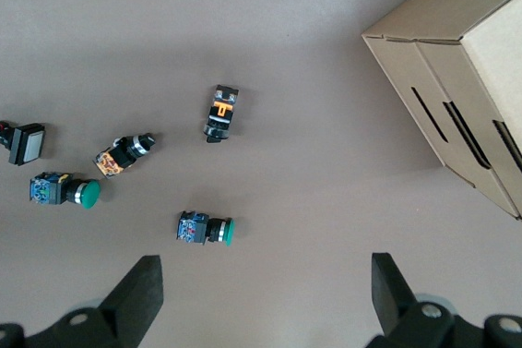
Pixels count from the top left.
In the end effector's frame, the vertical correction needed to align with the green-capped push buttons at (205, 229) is 12.1 centimeters down.
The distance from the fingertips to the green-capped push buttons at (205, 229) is 37.1 centimeters.
